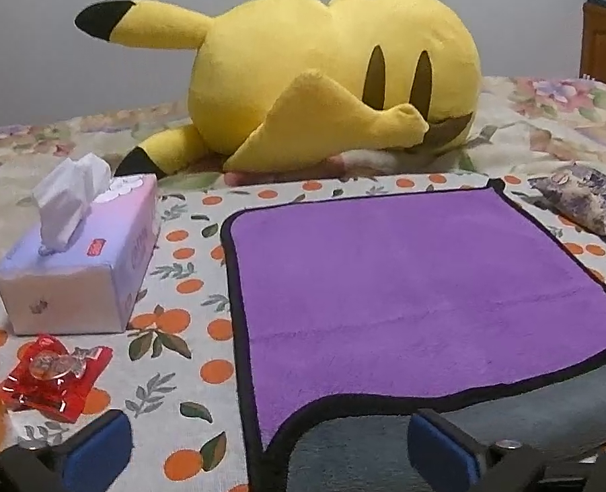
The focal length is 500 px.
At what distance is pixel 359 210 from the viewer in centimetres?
47.9

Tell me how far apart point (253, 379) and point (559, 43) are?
1.976 meters

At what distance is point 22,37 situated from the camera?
4.579 feet

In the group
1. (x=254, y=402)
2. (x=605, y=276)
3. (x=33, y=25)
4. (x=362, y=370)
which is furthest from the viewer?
(x=33, y=25)

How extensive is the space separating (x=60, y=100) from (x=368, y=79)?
1.345m

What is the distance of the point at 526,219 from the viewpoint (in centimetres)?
46.1

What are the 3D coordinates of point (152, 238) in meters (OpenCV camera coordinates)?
(-0.129, -0.007, 0.416)

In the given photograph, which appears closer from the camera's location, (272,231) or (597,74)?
(272,231)

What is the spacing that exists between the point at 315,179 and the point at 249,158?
0.263ft

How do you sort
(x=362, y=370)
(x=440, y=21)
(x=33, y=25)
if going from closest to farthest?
1. (x=362, y=370)
2. (x=440, y=21)
3. (x=33, y=25)

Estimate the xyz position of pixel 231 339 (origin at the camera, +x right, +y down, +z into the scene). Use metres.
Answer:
(-0.047, 0.060, 0.319)

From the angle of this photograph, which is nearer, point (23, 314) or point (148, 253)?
point (23, 314)

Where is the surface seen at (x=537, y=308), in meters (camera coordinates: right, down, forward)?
(0.173, 0.042, 0.337)

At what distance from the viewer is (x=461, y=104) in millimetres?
616

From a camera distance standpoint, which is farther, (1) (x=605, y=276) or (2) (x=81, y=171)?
(1) (x=605, y=276)

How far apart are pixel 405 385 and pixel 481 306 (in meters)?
0.101

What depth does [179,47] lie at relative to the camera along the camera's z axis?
1.878ft

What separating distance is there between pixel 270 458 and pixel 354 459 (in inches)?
1.44

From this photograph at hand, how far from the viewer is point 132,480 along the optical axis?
8.69 inches

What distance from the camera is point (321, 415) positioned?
20.4cm

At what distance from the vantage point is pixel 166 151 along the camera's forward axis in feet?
2.048

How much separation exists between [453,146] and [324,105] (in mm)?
235

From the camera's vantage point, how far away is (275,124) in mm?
529
